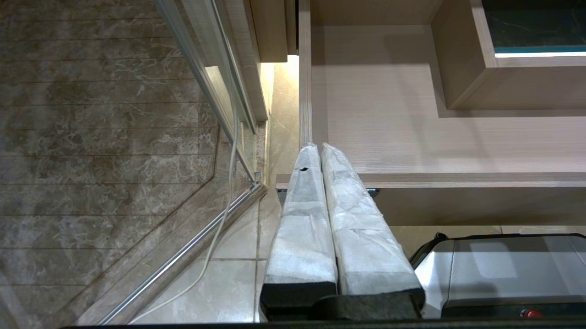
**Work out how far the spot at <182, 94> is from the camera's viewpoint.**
I'd say 33.3 inches.

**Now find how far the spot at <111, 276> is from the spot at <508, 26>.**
Close to 39.8 inches.

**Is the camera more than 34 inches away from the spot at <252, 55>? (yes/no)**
no

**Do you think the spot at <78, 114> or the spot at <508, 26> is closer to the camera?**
The spot at <508, 26> is closest.

